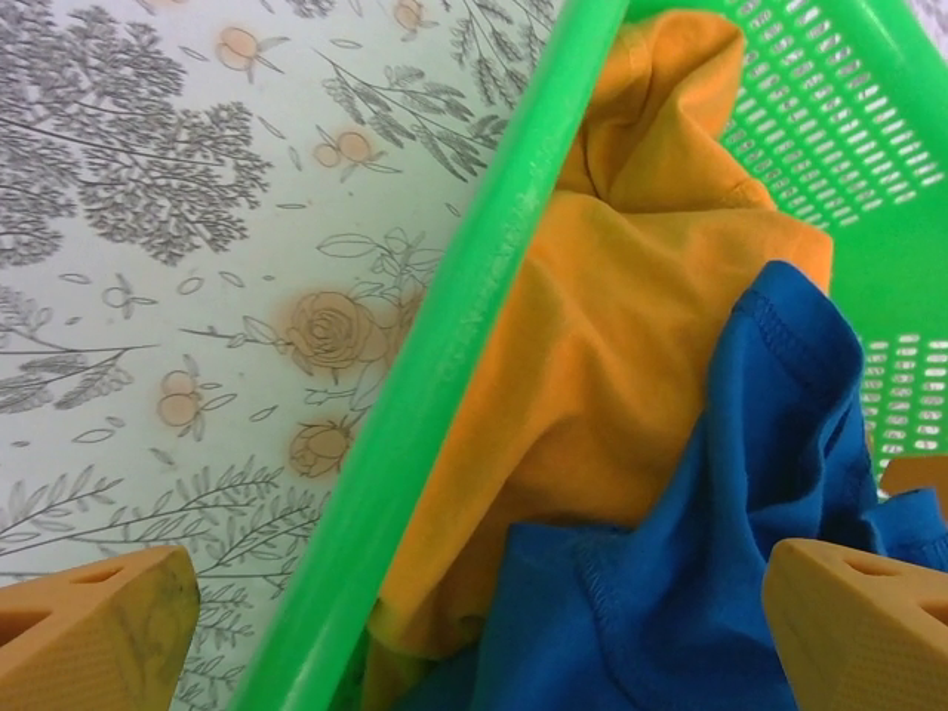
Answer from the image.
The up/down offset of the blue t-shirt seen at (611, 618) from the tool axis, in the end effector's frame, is 3.6 cm down.
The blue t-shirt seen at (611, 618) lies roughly 5.2 cm from the fingertips.
